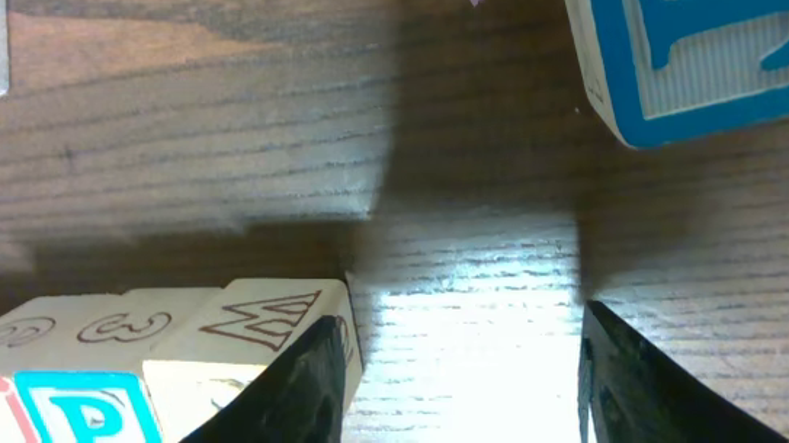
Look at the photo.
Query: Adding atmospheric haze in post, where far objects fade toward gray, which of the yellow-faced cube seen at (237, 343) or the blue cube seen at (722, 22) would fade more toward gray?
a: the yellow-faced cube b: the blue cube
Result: a: the yellow-faced cube
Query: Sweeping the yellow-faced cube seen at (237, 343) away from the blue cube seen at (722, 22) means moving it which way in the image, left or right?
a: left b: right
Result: a: left
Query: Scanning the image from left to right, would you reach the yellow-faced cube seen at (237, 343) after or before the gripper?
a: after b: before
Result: b: before
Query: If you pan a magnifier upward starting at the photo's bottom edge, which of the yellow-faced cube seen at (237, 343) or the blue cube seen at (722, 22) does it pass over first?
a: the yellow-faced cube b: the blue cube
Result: a: the yellow-faced cube
